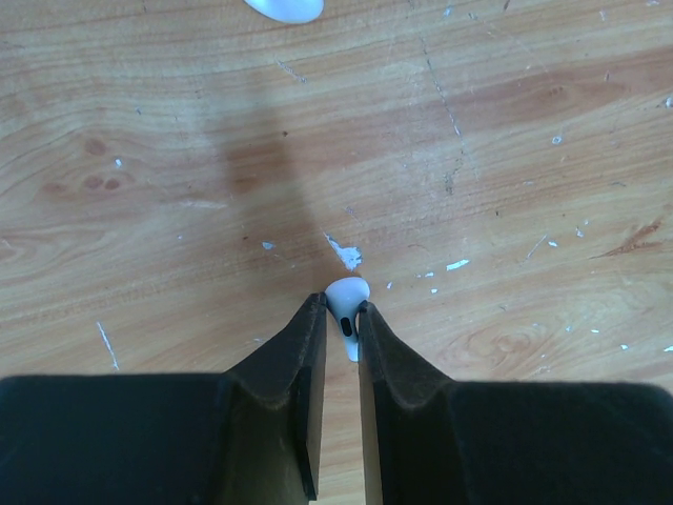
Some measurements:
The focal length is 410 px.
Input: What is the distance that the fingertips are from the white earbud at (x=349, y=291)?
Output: It measures 0.6 centimetres.
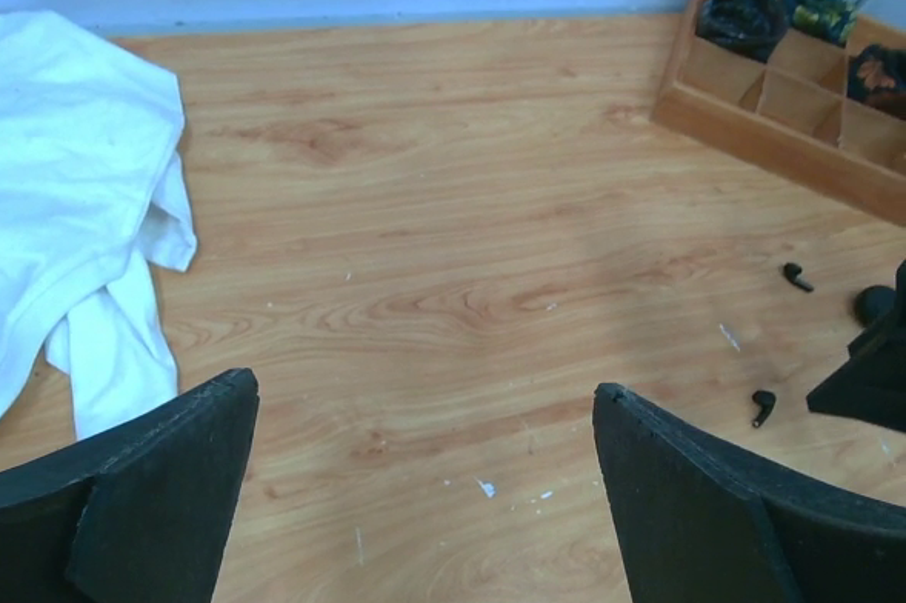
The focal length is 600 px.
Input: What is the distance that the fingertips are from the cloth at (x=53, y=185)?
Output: It measures 36.8 centimetres.
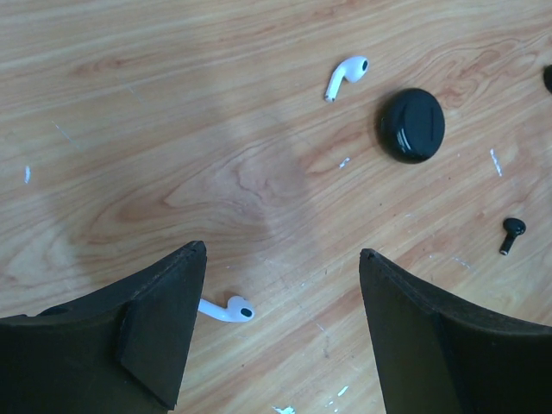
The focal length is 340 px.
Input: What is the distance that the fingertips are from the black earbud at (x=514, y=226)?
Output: It measures 24.3 centimetres.
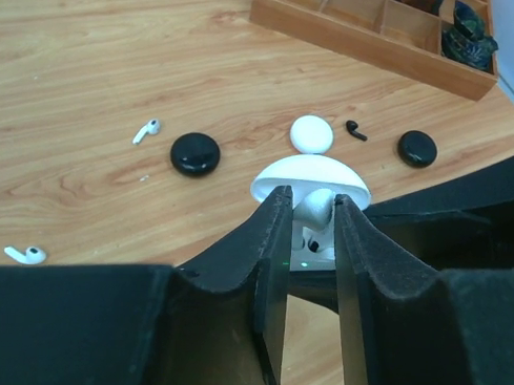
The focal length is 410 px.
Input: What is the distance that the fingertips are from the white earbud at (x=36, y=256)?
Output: It measures 29.7 centimetres.
